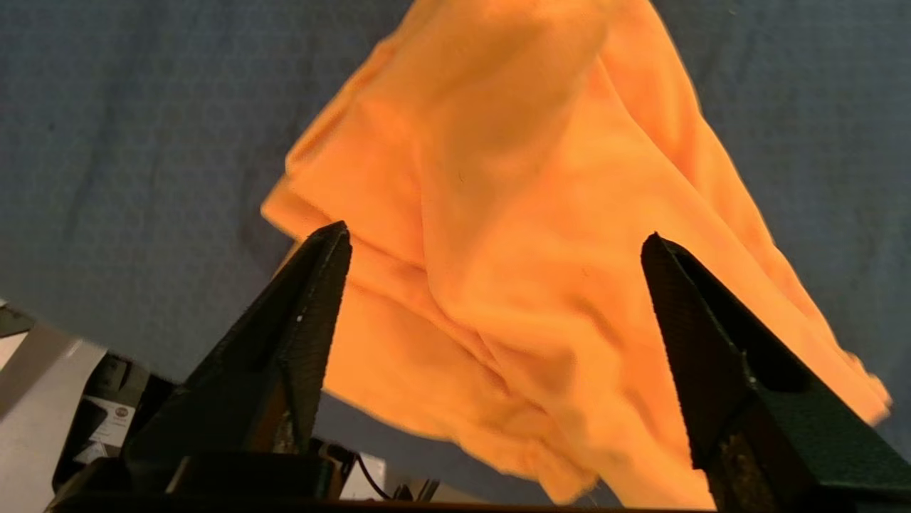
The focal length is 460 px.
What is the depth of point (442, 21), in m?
0.134
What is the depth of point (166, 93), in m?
0.163
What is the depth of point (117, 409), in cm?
60.9
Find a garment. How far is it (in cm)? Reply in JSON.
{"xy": [510, 147], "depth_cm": 14.6}
